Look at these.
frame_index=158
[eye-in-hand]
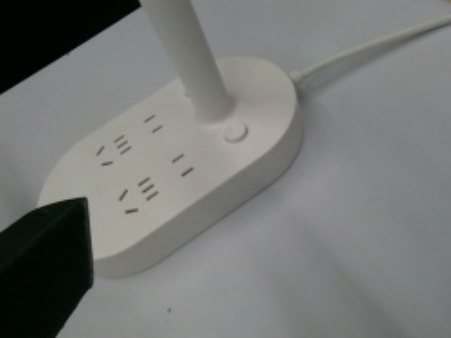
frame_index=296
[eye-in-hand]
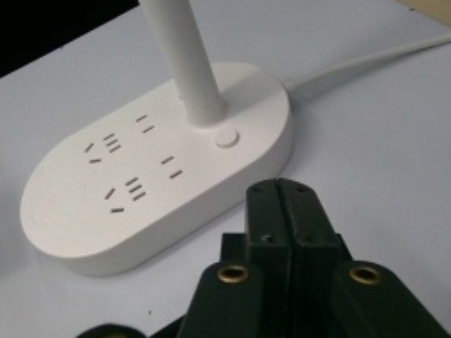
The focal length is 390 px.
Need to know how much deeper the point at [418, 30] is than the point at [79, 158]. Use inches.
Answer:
1.6 inches
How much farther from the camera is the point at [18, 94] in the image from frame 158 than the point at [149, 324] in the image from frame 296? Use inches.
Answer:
7.1 inches
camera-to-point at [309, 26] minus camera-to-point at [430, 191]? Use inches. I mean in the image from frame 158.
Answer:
4.4 inches
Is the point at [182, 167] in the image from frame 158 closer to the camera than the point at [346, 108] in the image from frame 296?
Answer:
Yes
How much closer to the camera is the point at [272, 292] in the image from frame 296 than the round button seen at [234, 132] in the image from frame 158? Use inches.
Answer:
6.1 inches
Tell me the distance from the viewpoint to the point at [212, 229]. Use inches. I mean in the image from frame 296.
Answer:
9.3 inches
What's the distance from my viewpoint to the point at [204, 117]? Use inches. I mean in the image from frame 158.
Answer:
9.5 inches
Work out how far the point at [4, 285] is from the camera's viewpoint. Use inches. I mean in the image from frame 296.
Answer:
9.8 inches
